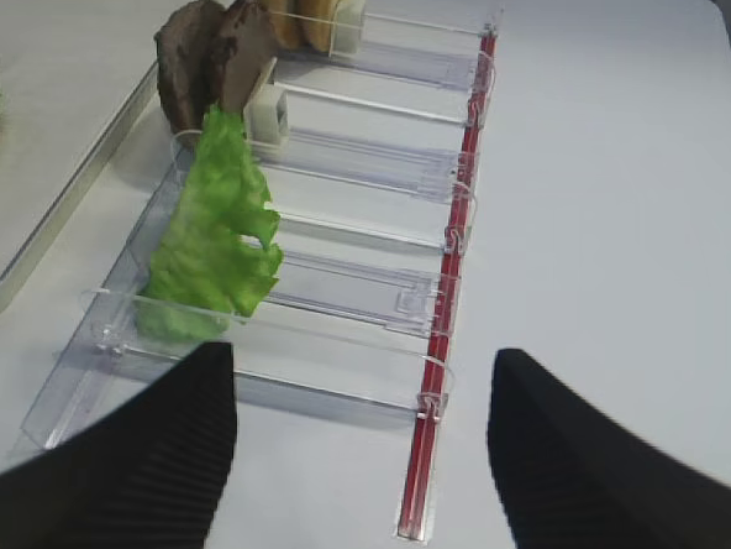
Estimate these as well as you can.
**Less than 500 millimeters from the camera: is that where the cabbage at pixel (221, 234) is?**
yes

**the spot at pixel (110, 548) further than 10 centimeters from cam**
no

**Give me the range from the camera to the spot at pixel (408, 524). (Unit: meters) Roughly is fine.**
roughly 0.27 meters

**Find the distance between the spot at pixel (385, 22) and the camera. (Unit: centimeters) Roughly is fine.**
roughly 49 centimeters

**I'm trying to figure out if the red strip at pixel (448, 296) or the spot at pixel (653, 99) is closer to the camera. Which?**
the red strip at pixel (448, 296)

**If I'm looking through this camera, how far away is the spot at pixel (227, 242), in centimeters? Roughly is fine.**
roughly 28 centimeters

